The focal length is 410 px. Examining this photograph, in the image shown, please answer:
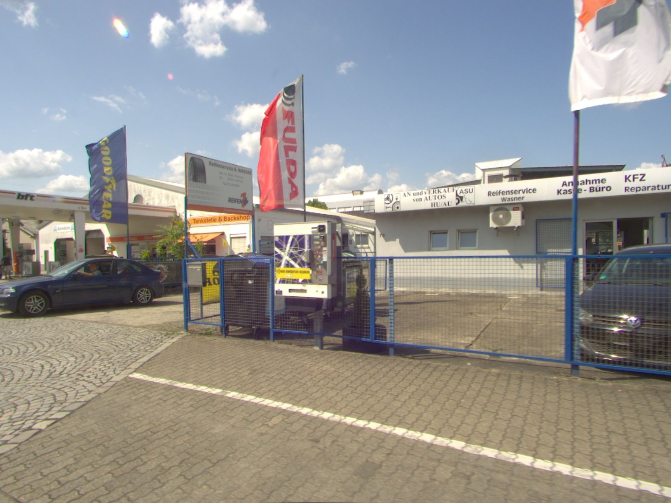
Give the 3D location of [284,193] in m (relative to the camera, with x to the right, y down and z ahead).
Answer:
(-1.33, -1.45, 10.67)

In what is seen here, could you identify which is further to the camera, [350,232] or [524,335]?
[350,232]

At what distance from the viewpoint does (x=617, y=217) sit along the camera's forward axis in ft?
40.2

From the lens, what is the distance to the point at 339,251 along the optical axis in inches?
238

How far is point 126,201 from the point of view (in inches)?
589

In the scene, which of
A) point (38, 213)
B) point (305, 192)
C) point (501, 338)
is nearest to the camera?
point (501, 338)

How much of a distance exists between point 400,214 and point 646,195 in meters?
7.02

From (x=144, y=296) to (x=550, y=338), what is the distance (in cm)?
1031

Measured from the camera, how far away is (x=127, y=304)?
1192 cm

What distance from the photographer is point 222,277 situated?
693 cm

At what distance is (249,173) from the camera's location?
355 inches

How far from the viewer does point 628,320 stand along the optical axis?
4905mm

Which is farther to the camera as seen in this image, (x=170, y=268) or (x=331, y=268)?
(x=170, y=268)

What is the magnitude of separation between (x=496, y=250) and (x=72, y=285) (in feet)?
41.2

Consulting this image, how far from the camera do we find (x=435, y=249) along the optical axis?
48.5ft

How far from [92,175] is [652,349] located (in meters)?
16.3

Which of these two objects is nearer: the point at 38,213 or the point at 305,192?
the point at 305,192

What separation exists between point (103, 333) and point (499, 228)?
11.7 meters

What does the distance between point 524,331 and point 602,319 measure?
2.71 meters

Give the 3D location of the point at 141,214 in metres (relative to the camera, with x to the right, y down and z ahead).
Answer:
(-14.00, -2.54, 29.00)

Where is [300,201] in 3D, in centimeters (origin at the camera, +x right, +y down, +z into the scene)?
(-97, -130, 1103)

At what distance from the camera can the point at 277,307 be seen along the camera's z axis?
7.41 metres

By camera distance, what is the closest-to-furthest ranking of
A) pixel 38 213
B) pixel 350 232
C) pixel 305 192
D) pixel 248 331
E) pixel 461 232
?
pixel 248 331
pixel 305 192
pixel 461 232
pixel 38 213
pixel 350 232
